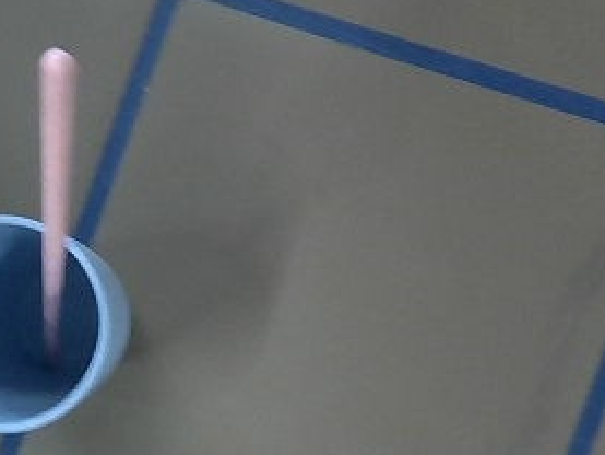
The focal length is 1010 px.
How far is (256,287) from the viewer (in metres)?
0.46

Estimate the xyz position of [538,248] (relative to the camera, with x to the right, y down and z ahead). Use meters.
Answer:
(0.104, 0.010, 0.457)

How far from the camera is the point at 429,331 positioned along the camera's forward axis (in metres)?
0.46

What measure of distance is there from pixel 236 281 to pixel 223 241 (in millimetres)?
19

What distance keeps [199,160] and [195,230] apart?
32 millimetres

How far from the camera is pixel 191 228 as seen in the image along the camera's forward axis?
1.520 ft

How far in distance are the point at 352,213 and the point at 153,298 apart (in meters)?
0.10

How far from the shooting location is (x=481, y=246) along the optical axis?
1.502 feet

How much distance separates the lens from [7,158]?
46.9 cm

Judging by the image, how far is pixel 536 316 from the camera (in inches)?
17.90

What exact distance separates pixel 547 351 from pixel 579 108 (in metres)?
0.11

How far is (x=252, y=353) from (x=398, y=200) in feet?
0.31

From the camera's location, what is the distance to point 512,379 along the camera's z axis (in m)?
0.45

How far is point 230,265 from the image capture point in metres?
0.46

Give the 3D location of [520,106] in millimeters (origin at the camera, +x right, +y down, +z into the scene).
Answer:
(96, -53, 461)

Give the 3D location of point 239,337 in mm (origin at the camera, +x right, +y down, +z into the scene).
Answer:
(-29, 51, 459)

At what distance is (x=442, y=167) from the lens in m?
0.46

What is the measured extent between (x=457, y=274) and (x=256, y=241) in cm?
9.1
